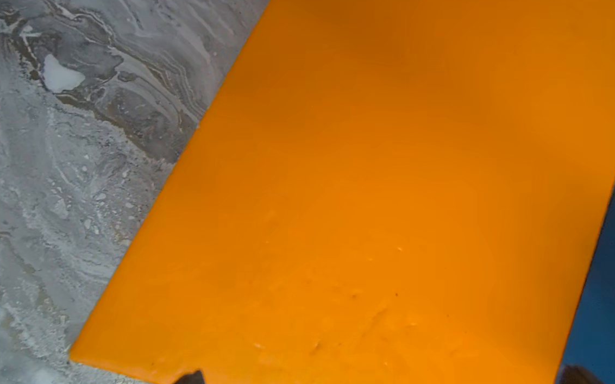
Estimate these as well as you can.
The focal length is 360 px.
Tell me the distance from the viewpoint to point (393, 250). Use inches. Return JSON.
=> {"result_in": 7.1}
Does point (148, 310) appear closer to the camera than point (91, 297) in this picture? Return JSON.
=> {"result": true}
What's the depth of point (34, 49) in this frame in inches? Return JSON.
=> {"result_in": 10.0}
Between point (27, 31) and point (317, 243), which is further from where the shot was taken? Return JSON.
=> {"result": "point (27, 31)"}
How far is point (410, 98) from where the picture was taken in inches? Return JSON.
=> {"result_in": 7.2}
What is the Euclidean distance between point (317, 243) and point (34, 49) in inches? Return JSON.
=> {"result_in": 8.3}
Checking: how far is point (27, 31) from point (91, 297) in inches? Return JSON.
=> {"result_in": 6.1}
